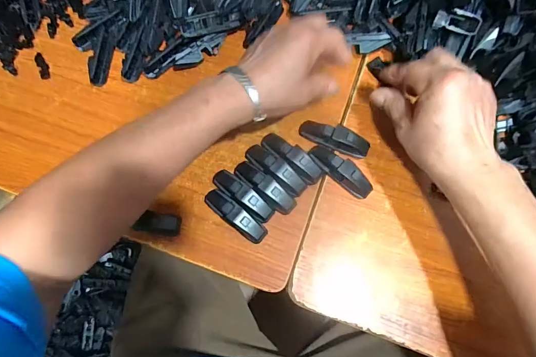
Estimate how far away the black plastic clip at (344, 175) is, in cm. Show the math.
Endpoints: (313, 146), (370, 193)
Physical size ≈ 7.8 cm
Apparent size = sqrt((370 - 313)^2 + (193 - 146)^2) = 74 px
Focal length ≈ 340 px
Distance from the camera = focal length * physical size / apparent size = 340 * 7.8 / 74 = 35.8 cm
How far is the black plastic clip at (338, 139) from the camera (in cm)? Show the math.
Endpoints: (301, 124), (368, 150)
Physical size ≈ 7.9 cm
Apparent size = sqrt((368 - 301)^2 + (150 - 124)^2) = 72 px
Distance from the camera = focal length * physical size / apparent size = 340 * 7.9 / 72 = 37.3 cm
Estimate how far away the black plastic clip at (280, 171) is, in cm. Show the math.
Endpoints: (250, 147), (304, 190)
Physical size ≈ 7.5 cm
Apparent size = sqrt((304 - 250)^2 + (190 - 147)^2) = 69 px
Distance from the camera = focal length * physical size / apparent size = 340 * 7.5 / 69 = 37.0 cm
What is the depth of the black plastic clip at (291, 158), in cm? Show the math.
Endpoints: (267, 134), (320, 179)
Physical size ≈ 7.5 cm
Apparent size = sqrt((320 - 267)^2 + (179 - 134)^2) = 70 px
Distance from the camera = focal length * physical size / apparent size = 340 * 7.5 / 70 = 36.4 cm
